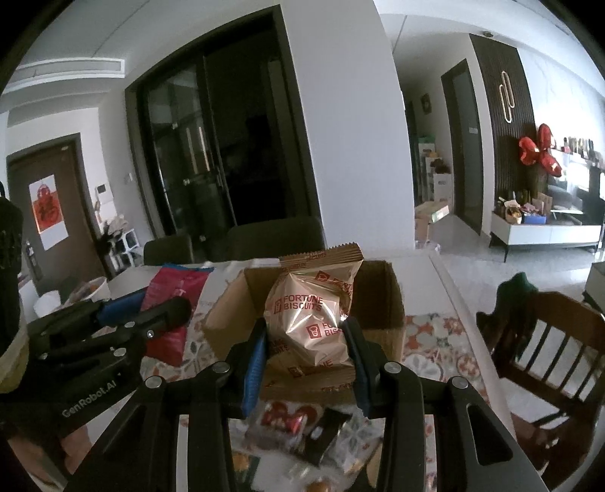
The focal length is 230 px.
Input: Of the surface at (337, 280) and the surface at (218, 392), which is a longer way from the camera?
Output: The surface at (337, 280) is more distant.
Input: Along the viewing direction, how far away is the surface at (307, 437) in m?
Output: It's roughly 0.230 m from the lens.
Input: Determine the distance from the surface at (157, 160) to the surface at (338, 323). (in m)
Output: About 2.186 m apart.
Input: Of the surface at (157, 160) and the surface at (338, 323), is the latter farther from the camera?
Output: no
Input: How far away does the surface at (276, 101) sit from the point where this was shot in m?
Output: Around 1.314 m.
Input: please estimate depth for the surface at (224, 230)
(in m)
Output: About 1.801 m from the camera.
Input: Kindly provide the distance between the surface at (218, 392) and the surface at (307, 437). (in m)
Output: roughly 0.244 m
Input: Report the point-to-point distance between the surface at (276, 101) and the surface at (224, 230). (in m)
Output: The distance is about 1.071 m.
